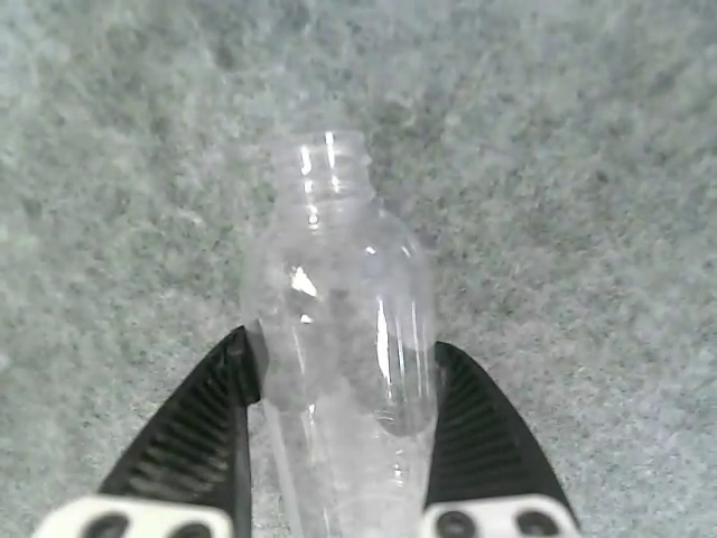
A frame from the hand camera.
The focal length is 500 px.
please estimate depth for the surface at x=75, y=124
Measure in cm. about 11.4 centimeters
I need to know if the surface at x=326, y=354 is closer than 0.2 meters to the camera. yes
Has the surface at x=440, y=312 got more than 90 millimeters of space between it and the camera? yes
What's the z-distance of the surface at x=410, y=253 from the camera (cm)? about 12.7 centimeters
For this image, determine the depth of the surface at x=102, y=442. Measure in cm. about 15.1 centimeters
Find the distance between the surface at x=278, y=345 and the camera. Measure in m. about 0.130 meters
